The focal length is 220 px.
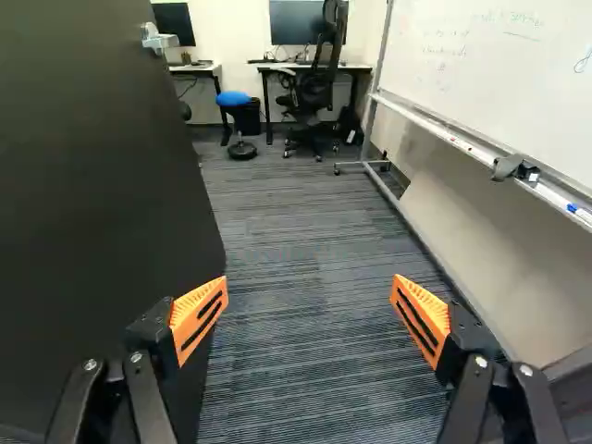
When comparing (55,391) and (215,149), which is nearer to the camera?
(55,391)

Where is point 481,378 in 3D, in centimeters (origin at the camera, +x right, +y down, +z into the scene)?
(7.8, 6.5, 9.5)

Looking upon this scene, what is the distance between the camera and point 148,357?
104 millimetres

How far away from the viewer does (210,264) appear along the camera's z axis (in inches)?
39.43

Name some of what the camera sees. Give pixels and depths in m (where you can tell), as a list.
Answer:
- handle [159,39]: 0.585 m
- whiteboard [481,75]: 0.840 m
- door [84,213]
- carpet [305,251]: 1.365 m

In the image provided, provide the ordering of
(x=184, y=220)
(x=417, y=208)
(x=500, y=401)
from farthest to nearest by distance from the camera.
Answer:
(x=417, y=208)
(x=184, y=220)
(x=500, y=401)

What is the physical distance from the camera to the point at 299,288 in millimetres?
1166

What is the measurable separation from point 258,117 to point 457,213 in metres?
2.62

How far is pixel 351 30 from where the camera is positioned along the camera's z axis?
2.52 meters

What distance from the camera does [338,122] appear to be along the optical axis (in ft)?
9.88

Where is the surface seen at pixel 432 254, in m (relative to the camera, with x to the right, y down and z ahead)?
(0.737, 0.132, 1.261)

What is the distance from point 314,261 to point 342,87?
2.60 metres

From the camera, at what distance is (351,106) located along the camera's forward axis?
290.6 cm

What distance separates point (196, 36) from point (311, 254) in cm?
281.2

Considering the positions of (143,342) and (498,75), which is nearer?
(143,342)

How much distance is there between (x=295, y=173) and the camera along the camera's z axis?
7.057ft

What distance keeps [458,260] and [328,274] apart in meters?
0.68

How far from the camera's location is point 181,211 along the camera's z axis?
2.371 feet
